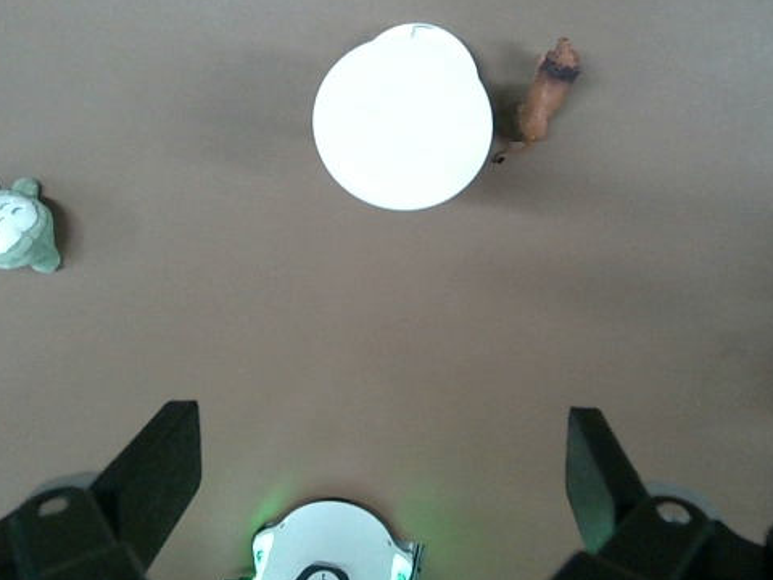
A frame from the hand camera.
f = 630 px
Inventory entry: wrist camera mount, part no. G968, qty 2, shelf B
Determine the lateral and vertical displacement of the end effector required to align it with the spot near <548, 102> in the gripper's own frame. Answer in millimetres. No need to be exact. Use signs: + is right and up.

[121, 121]

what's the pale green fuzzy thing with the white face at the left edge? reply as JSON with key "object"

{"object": "plush toy"}

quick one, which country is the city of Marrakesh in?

Marrakesh is in Morocco.

Along the direction of approach, how far does the spot near <548, 102> lie ahead of the tips? Answer in millimetres. No need to be exact.

409

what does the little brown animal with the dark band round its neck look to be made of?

It looks like it's made of molded plastic or rubber.

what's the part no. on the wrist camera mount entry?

The part number is G968.

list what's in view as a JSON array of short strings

["bright white round object", "brown animal figurine", "pale green plush toy", "white rounded device with green lights", "black gripper fingers"]

